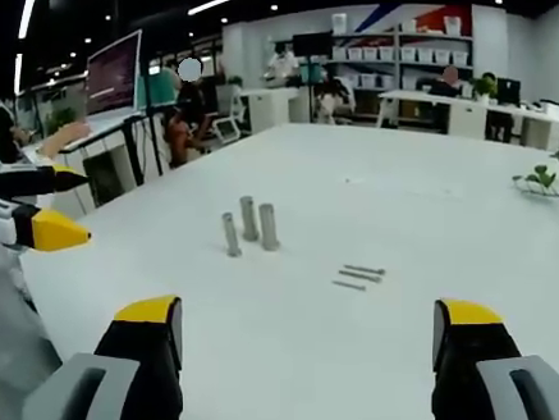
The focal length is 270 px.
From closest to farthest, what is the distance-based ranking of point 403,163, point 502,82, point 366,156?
point 403,163 → point 366,156 → point 502,82

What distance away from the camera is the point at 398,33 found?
4027 millimetres

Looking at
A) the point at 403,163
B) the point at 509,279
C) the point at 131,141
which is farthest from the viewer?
the point at 131,141

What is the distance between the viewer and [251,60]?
18.078 ft

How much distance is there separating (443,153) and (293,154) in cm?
47.0

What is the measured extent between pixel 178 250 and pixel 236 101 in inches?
144.51

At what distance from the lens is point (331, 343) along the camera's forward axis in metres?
0.23

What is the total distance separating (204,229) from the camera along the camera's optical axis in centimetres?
44.0

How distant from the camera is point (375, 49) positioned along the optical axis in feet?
14.57

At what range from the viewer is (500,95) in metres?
2.36

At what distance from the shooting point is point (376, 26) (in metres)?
4.34

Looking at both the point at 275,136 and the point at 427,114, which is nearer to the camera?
the point at 275,136

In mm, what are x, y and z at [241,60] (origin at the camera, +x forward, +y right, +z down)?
(5347, -897, -3283)

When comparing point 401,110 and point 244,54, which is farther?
point 244,54

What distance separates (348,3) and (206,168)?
5675mm

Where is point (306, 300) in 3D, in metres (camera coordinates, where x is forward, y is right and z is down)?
(0.290, 0.029, 0.101)

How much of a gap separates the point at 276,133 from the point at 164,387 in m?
1.03

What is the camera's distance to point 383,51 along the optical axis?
172.10 inches

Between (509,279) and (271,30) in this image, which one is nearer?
(509,279)

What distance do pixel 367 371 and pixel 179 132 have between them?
2.41 m

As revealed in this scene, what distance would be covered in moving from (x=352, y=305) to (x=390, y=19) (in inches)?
232.21

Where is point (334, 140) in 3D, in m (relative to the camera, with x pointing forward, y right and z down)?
(0.897, 0.189, -0.238)

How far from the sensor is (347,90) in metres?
4.51
